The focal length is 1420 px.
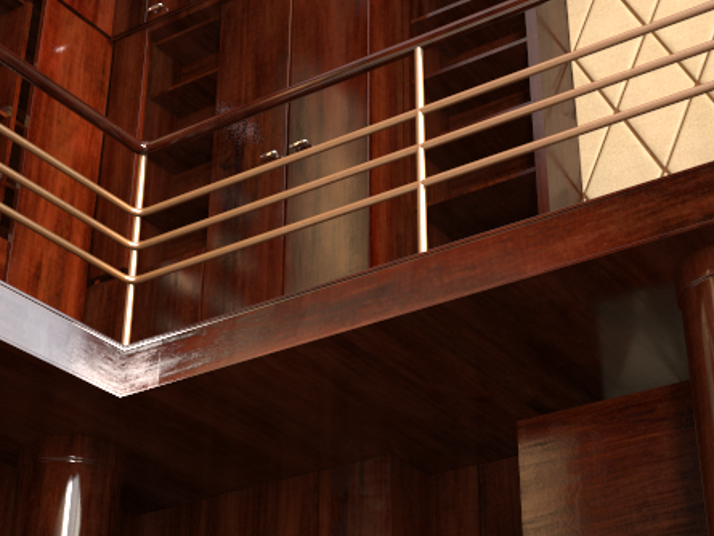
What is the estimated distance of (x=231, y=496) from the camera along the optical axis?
189 inches

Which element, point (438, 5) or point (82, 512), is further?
point (438, 5)

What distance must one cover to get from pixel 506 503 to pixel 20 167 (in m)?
2.16

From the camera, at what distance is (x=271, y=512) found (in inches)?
184

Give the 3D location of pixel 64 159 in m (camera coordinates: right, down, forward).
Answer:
(-1.10, -0.41, 5.43)

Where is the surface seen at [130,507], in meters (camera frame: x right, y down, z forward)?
(-0.77, 0.82, 4.96)

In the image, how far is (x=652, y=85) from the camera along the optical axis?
480 cm

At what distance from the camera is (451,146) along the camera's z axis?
5010 millimetres

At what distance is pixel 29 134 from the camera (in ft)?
17.4

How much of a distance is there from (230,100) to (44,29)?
804 millimetres

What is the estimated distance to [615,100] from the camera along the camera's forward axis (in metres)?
4.87

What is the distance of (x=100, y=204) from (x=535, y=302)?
2398 mm

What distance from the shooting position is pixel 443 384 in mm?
4034

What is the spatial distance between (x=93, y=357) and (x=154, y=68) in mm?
2022

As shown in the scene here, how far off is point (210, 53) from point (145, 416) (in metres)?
2.10

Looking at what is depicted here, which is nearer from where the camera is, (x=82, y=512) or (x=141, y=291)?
(x=82, y=512)

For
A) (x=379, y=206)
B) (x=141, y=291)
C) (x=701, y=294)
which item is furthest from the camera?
(x=141, y=291)

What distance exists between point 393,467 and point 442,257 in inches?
42.1

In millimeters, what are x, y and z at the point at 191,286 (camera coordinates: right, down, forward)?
(-580, 64, 5048)

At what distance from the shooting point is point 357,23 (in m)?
5.12

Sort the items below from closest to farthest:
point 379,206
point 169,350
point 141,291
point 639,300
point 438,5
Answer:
point 639,300
point 169,350
point 379,206
point 141,291
point 438,5

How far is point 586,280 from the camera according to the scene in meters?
3.48

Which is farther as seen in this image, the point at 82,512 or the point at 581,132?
the point at 82,512
